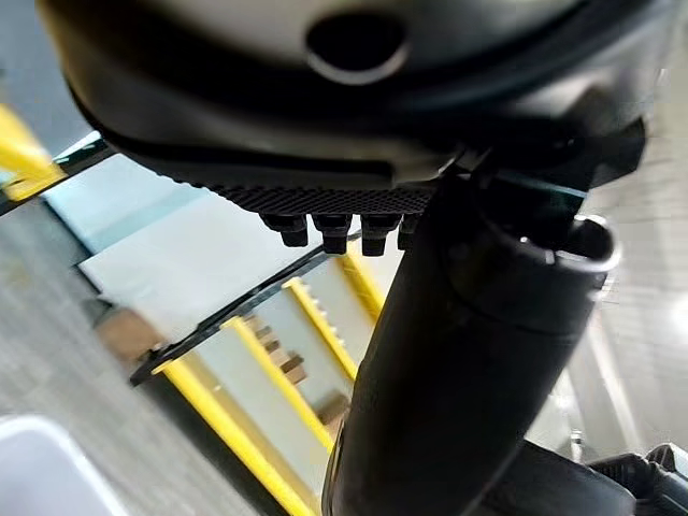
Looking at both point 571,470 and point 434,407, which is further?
point 571,470

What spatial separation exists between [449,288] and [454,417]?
31 mm

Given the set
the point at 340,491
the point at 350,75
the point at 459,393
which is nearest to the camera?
the point at 350,75

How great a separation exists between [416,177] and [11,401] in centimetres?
124.8

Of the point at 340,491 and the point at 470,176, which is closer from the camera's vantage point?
the point at 470,176

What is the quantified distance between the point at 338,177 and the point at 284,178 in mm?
12

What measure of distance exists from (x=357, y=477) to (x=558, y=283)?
73mm

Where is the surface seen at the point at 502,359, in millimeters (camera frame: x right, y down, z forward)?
(30, 18, 67)

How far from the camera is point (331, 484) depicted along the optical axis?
10.6 centimetres

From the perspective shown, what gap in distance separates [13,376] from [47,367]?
157 mm

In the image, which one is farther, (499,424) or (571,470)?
(571,470)

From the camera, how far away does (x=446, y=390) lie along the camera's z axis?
7.2 cm

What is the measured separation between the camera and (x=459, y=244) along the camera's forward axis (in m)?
0.063

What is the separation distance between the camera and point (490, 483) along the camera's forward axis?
0.079m

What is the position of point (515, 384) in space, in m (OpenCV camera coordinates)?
(0.034, 0.024, 0.069)

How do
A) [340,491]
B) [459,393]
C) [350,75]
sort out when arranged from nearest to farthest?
[350,75]
[459,393]
[340,491]

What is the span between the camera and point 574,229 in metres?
0.064

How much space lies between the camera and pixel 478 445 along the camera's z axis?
0.074 meters

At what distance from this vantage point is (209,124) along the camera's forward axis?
5.6 cm

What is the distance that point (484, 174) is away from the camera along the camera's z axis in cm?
6.1

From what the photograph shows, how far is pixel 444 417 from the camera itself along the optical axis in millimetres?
74

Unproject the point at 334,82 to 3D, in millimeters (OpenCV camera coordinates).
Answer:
(-4, -31, 51)

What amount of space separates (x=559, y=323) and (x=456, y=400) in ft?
0.089
